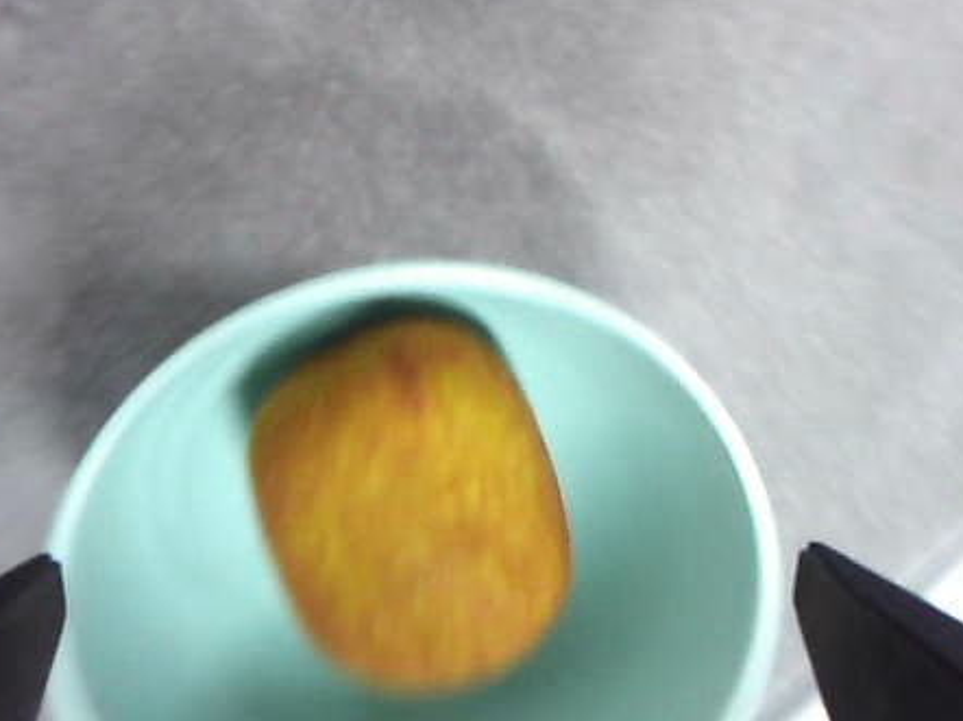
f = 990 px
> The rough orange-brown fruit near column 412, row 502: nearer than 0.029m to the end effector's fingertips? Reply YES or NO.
NO
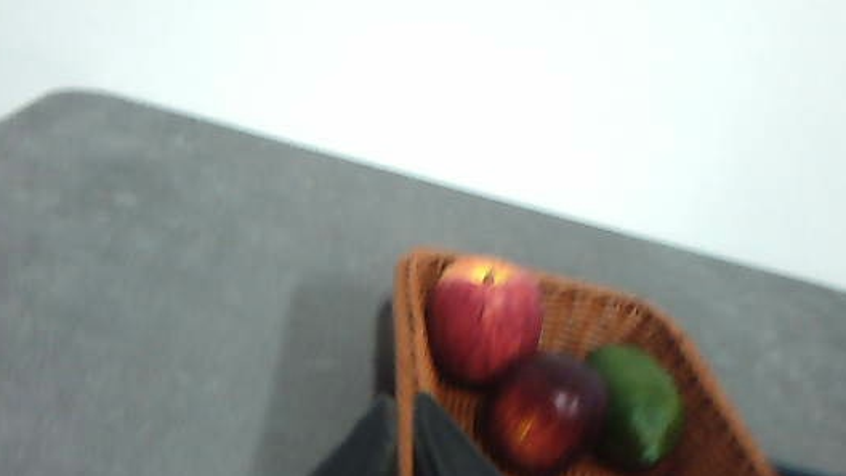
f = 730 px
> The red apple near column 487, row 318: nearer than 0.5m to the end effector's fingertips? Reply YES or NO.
YES
